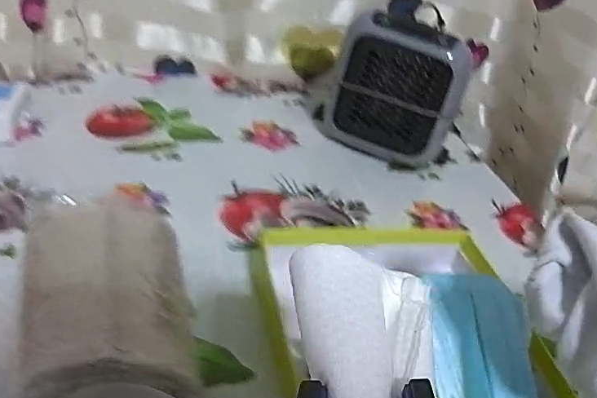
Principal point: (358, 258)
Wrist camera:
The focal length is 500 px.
Output the position of the blue face mask relative to the camera: x, y, z in cm, axes x right, y down, z forward.
[5.9, 5.5, 22.7]

Report x, y, z in cm for the small grey heater, relative to the camera, with axes x right, y down, z forward.
[3.1, -15.8, 42.1]

